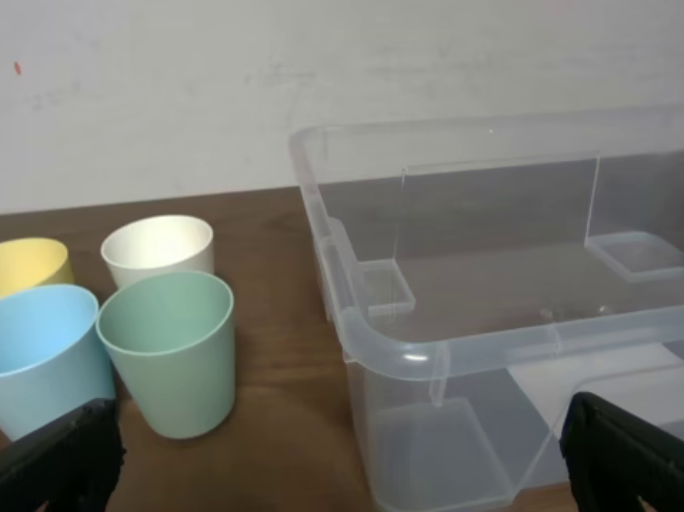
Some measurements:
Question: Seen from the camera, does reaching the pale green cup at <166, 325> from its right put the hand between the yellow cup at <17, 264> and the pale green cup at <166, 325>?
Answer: no

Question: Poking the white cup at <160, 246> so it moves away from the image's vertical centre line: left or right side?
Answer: right

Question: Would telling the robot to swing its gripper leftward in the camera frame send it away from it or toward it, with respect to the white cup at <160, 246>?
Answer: toward it

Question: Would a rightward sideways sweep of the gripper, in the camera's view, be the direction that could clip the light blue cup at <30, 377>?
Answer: no

